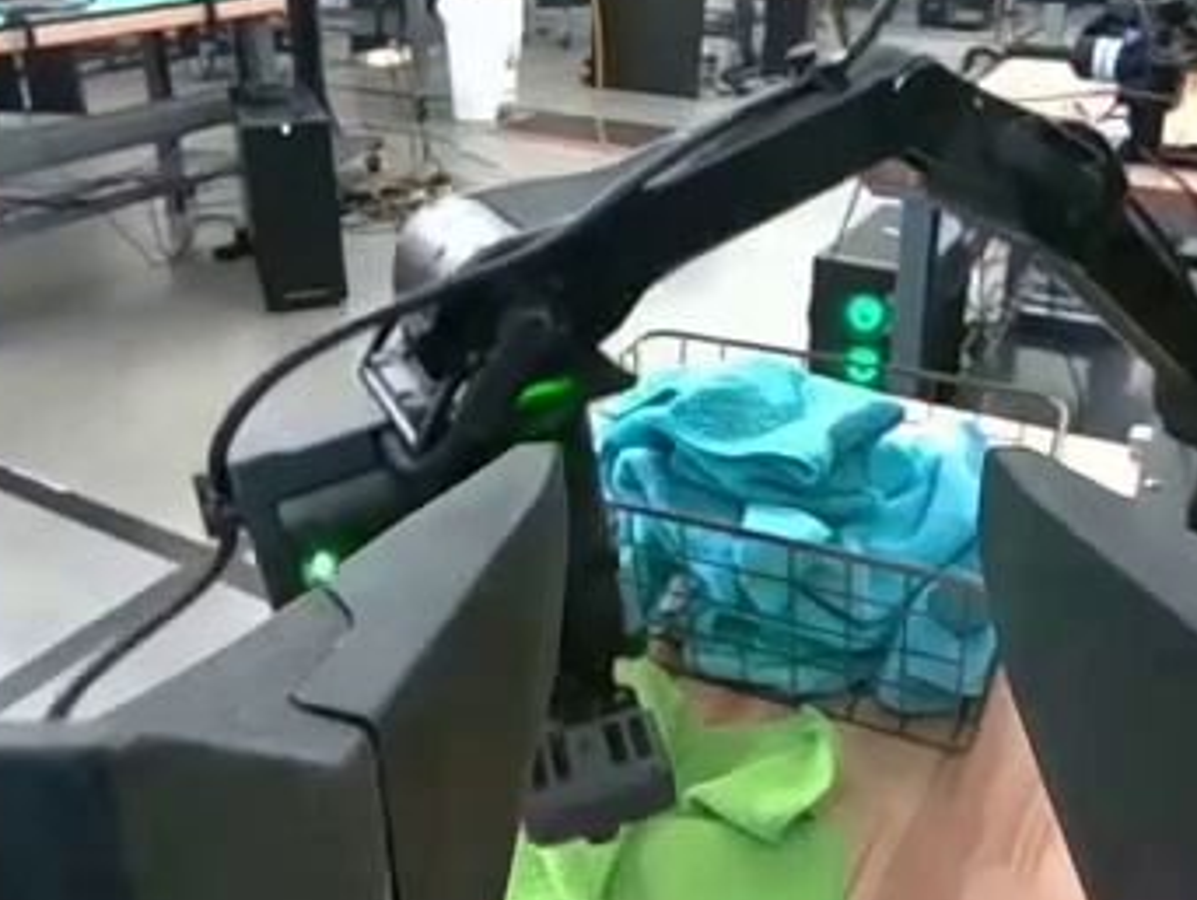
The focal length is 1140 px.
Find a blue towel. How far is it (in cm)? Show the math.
Pixel: (757, 450)
Opposite edges: (796, 365), (796, 698)
Size in pixels = 698 - 365 = 333 px
Actual size ~ 18.4 cm
Depth = focal length * actual size / size in pixels = 1140 * 18.4 / 333 = 63.0 cm
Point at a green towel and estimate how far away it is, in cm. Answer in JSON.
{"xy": [726, 863], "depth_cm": 50.0}
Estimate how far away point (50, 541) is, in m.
2.336
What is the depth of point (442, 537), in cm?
8.4
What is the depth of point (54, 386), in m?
2.998
